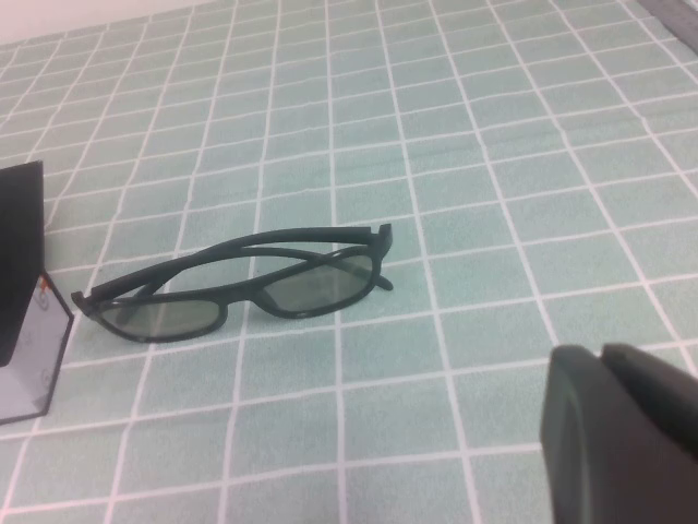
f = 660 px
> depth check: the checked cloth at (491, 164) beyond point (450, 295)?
yes
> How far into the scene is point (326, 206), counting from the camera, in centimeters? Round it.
40 cm
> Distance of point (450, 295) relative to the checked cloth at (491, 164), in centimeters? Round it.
12 cm
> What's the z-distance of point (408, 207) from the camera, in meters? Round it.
0.39 m
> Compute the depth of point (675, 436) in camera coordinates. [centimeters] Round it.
9 cm
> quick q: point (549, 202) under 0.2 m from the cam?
no
